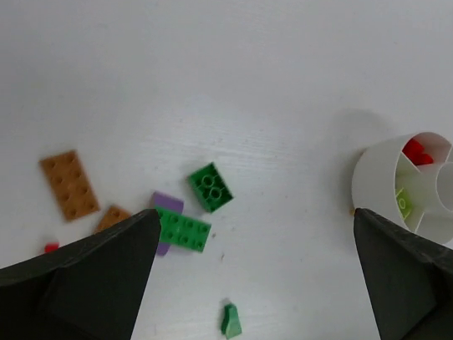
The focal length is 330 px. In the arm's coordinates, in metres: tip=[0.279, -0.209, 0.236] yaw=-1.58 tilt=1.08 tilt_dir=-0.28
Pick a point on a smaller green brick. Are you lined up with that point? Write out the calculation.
Smaller green brick: pixel (184, 231)
Going straight down, the gripper lands at: (173, 220)
Offset right in the picture: about 0.012 m
Offset up in the picture: about -0.012 m
Picture right, in the arm's axes = (cos(yaw), sin(yaw)) = (cos(-1.58), sin(-1.58)) = (-0.009, -1.000)
Picture up, in the arm's axes = (-sin(yaw), cos(yaw)) = (1.000, -0.009)
Move = offset right * picture right + offset up * picture up = 0.012 * (-0.009, -1.000) + (-0.012) * (1.000, -0.009) = (-0.012, -0.012) m
New position = tip + move = (0.279, -0.209) + (-0.012, -0.012) = (0.267, -0.221) m
Length of the move = sqrt((-0.012)^2 + (-0.012)^2) = 0.017 m
Lined up (within 0.02 m)? 0.017 < 0.02, so yes
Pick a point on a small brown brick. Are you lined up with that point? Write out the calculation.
Small brown brick: pixel (63, 170)
Going straight down, the gripper lands at: (173, 220)
Offset right in the picture: about -0.100 m
Offset up in the picture: about 0.046 m
Picture right, in the arm's axes = (cos(yaw), sin(yaw)) = (cos(-1.58), sin(-1.58)) = (-0.009, -1.000)
Picture up, in the arm's axes = (-sin(yaw), cos(yaw)) = (1.000, -0.009)
Move = offset right * picture right + offset up * picture up = -0.100 * (-0.009, -1.000) + 0.046 * (1.000, -0.009) = (0.047, 0.100) m
New position = tip + move = (0.279, -0.209) + (0.047, 0.100) = (0.326, -0.109) m
Length of the move = sqrt(0.047^2 + 0.100^2) = 0.110 m
Lined up (within 0.02 m)? 0.110 >= 0.02, so no
